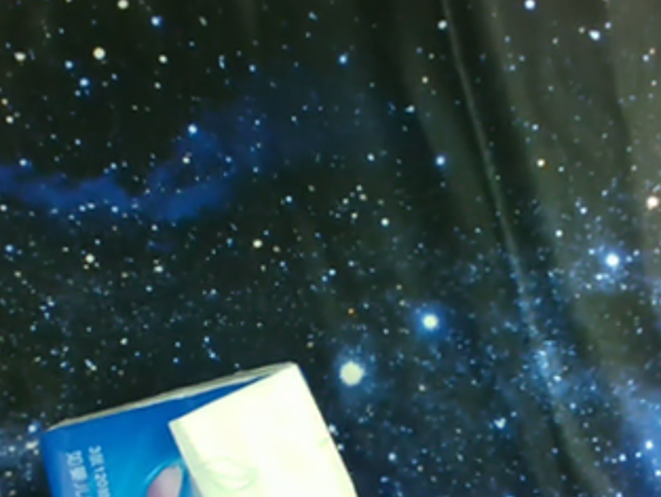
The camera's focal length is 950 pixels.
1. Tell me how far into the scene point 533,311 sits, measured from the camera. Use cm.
38.4 cm.
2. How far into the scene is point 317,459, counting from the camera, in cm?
31.3 cm.
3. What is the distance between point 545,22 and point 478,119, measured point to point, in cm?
5.1 cm.
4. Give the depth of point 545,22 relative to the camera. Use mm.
401 mm.
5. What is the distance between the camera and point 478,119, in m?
0.390 m.
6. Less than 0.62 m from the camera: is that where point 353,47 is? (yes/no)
Yes.
